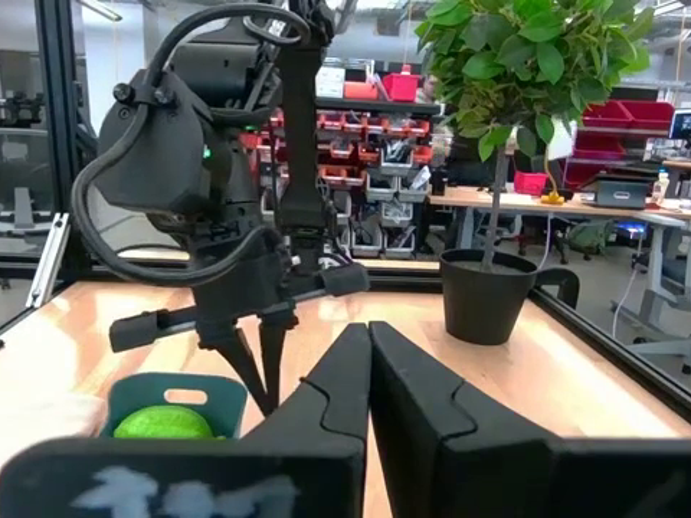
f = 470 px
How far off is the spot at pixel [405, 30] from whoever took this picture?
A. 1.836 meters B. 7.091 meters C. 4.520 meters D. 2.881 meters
C

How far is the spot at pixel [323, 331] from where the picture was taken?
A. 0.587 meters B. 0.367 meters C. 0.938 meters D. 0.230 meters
A

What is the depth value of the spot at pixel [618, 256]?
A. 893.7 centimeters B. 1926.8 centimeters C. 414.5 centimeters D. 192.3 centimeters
C

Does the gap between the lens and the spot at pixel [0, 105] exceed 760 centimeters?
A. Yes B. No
B

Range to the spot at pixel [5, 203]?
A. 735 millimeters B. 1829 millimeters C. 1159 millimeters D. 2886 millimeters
D

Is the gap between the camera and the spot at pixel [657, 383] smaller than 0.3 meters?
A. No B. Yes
A

